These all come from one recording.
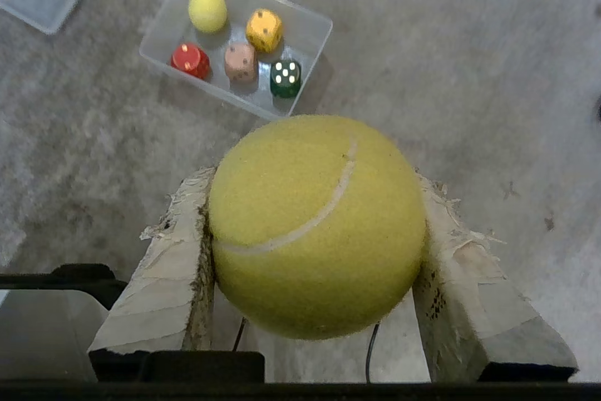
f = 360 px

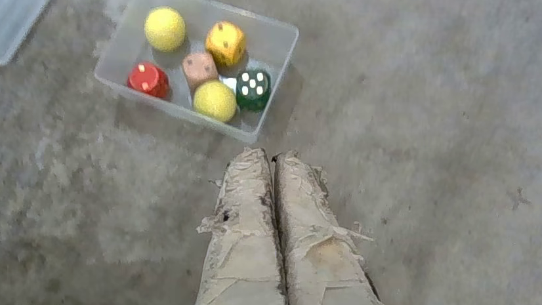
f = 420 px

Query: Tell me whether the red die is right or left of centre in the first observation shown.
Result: left
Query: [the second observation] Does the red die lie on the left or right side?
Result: left
